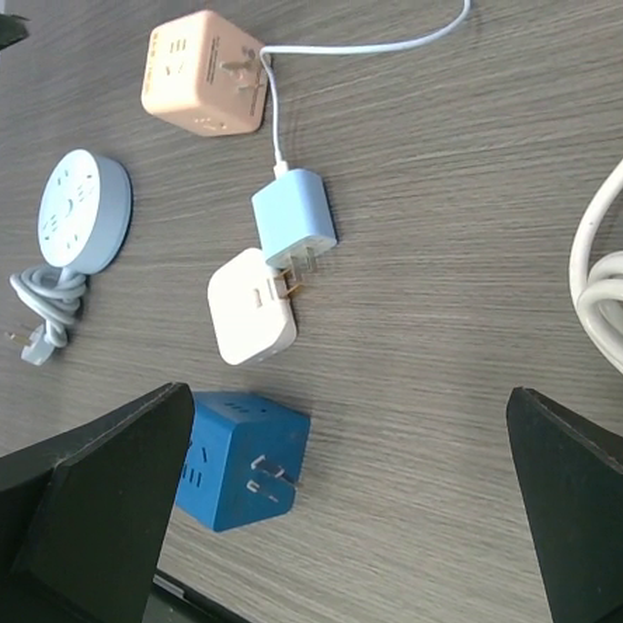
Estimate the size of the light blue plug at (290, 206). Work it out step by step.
True size ≈ 4.8 cm
Endpoints: (283, 175), (302, 258)
Size in pixels = sqrt((302 - 283)^2 + (258 - 175)^2) = 85 px
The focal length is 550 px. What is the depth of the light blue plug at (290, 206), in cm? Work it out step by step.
Depth = focal length * true size / size in pixels = 550 * 4.8 / 85 = 31.1 cm
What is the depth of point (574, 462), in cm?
10.6
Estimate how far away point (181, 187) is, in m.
0.41
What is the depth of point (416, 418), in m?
0.28
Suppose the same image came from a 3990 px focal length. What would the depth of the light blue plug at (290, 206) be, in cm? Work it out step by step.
Depth = focal length * true size / size in pixels = 3990 * 4.8 / 85 = 225.3 cm
